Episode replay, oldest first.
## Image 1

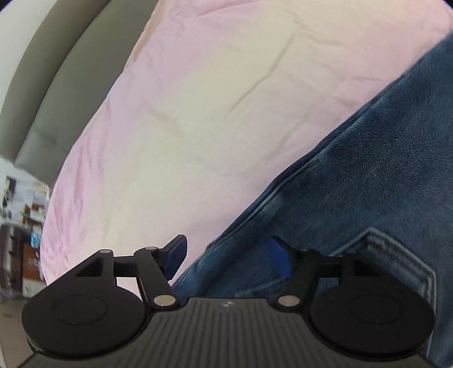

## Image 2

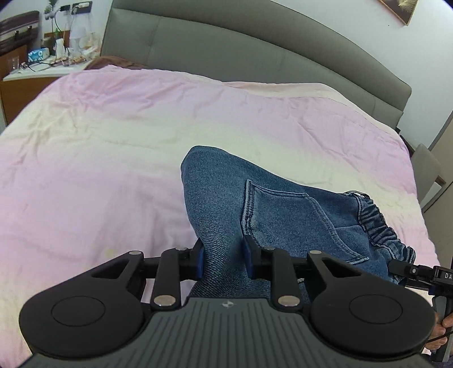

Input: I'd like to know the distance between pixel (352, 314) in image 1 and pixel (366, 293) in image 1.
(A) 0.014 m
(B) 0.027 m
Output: A
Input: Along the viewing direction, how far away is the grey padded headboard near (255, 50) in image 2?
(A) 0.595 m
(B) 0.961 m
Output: B
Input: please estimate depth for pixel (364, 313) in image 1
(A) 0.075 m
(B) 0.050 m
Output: B
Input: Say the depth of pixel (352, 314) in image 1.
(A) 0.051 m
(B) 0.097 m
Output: A
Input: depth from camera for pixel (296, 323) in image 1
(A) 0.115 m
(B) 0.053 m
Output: B
